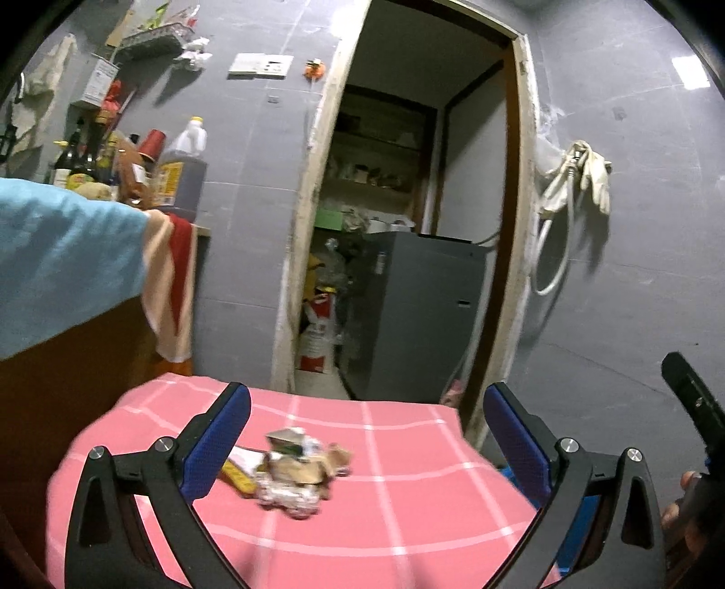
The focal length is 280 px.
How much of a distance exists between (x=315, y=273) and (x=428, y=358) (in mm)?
839

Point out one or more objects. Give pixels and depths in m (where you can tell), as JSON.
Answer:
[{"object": "hose", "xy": [570, 206], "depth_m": 0.642}, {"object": "open doorway", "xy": [408, 227]}, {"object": "pink checked tablecloth", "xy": [408, 499], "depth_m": 0.229}, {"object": "grey cabinet", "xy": [422, 313], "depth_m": 1.164}]

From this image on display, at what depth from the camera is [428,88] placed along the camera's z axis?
1586 millimetres

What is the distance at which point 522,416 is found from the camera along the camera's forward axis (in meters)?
0.08

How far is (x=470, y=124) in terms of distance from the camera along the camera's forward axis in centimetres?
141.3

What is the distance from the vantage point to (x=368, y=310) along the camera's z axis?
50.00 inches

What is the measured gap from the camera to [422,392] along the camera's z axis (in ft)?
4.07

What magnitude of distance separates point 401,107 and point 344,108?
1.517ft

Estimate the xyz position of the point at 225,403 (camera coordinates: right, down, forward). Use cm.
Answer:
(-5.0, 3.5, 8.7)

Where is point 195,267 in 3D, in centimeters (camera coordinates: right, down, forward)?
(-42.4, -9.4, 60.2)

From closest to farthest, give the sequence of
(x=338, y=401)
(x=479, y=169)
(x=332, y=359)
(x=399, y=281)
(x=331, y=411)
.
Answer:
(x=331, y=411)
(x=338, y=401)
(x=399, y=281)
(x=479, y=169)
(x=332, y=359)

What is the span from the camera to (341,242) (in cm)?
165.4

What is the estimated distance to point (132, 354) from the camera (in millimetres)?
302

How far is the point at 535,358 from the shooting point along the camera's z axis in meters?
0.84

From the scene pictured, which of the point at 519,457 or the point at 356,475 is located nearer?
the point at 519,457

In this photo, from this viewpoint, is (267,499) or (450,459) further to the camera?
(450,459)

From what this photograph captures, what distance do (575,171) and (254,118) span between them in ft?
3.11

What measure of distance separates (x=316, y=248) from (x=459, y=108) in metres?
1.46
